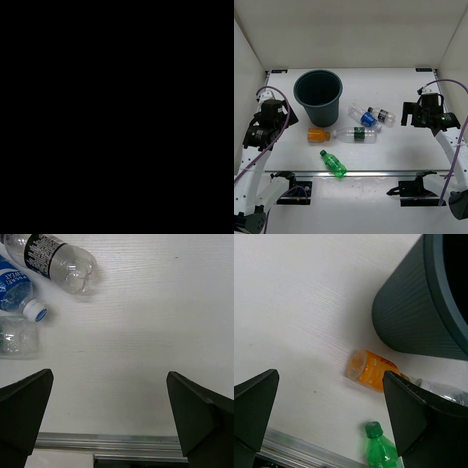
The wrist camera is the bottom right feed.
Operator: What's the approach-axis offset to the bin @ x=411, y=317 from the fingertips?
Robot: 9.7 cm in the pointing direction.
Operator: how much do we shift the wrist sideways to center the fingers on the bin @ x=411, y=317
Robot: 9.4 cm right.
